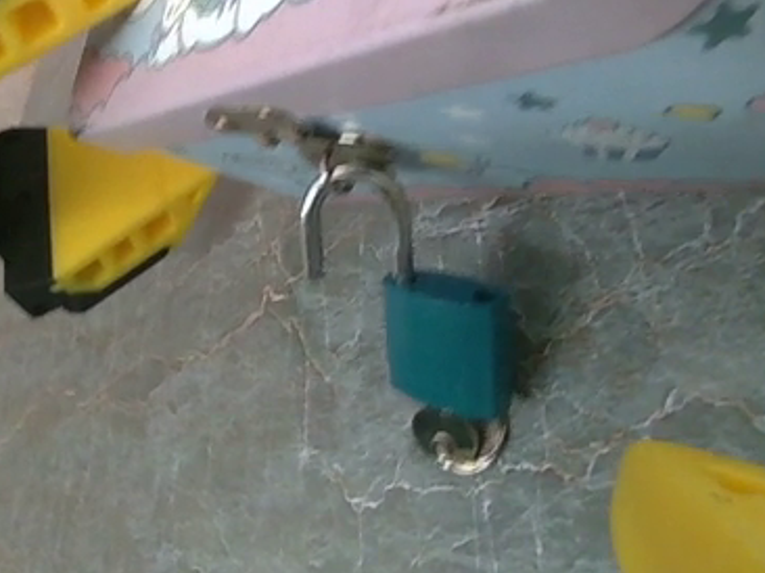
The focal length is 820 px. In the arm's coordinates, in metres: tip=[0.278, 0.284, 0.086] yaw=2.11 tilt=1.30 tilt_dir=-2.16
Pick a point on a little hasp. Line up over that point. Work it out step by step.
Little hasp: pixel (268, 124)
Where the gripper would land: (671, 541)
Gap right in the picture ≈ -0.011 m
Gap up in the picture ≈ 0.061 m
Picture right, in the arm's axes = (cos(yaw), sin(yaw)) = (cos(2.11), sin(2.11)) = (-0.513, 0.858)
Picture up, in the arm's axes = (-sin(yaw), cos(yaw)) = (-0.858, -0.513)
Move = gap right · picture right + gap up · picture up = -0.011 · (-0.513, 0.858) + 0.061 · (-0.858, -0.513) = (-0.047, -0.041) m
Goal = tip + move = (0.278, 0.284) + (-0.047, -0.041) = (0.231, 0.243) m
Distance to move = √((-0.047)² + (-0.041)²) = 0.062 m
Lined up before moving (within 0.02 m)? 0.062 ≥ 0.02, so no
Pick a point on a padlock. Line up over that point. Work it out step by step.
Padlock: pixel (448, 337)
Where the gripper would land: (671, 541)
Gap right in the picture ≈ -0.019 m
Gap up in the picture ≈ 0.036 m
Picture right, in the arm's axes = (cos(yaw), sin(yaw)) = (cos(2.11), sin(2.11)) = (-0.513, 0.858)
Picture up, in the arm's axes = (-sin(yaw), cos(yaw)) = (-0.858, -0.513)
Move = gap right · picture right + gap up · picture up = -0.019 · (-0.513, 0.858) + 0.036 · (-0.858, -0.513) = (-0.021, -0.035) m
Goal = tip + move = (0.278, 0.284) + (-0.021, -0.035) = (0.257, 0.249) m
Distance to move = √((-0.021)² + (-0.035)²) = 0.041 m
Lined up before moving (within 0.02 m)? 0.041 ≥ 0.02, so no
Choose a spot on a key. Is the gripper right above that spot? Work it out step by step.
Key: pixel (465, 444)
Where the gripper would land: (671, 541)
Gap right in the picture ≈ -0.039 m
Gap up in the picture ≈ 0.024 m
Picture right, in the arm's axes = (cos(yaw), sin(yaw)) = (cos(2.11), sin(2.11)) = (-0.513, 0.858)
Picture up, in the arm's axes = (-sin(yaw), cos(yaw)) = (-0.858, -0.513)
Move = gap right · picture right + gap up · picture up = -0.039 · (-0.513, 0.858) + 0.024 · (-0.858, -0.513) = (-0.001, -0.046) m
Goal = tip + move = (0.278, 0.284) + (-0.001, -0.046) = (0.277, 0.238) m
Distance to move = √((-0.001)² + (-0.046)²) = 0.046 m
Lined up (within 0.02 m)? 0.046 ≥ 0.02, so no
